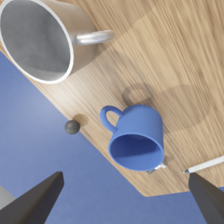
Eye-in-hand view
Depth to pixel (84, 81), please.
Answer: The depth is 25.2 cm.
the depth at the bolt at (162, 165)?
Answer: Somewhere near 28.9 cm.
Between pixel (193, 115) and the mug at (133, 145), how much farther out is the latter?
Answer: Looks like 4.4 cm.
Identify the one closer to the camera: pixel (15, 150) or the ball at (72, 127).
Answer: It's the ball at (72, 127).
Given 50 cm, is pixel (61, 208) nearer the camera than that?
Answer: no
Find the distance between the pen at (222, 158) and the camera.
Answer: That's 25.0 cm.
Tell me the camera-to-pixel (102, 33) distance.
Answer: Pixel (102, 33) sits about 14.6 cm away.
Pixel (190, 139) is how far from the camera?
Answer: I'd estimate 25.6 cm.
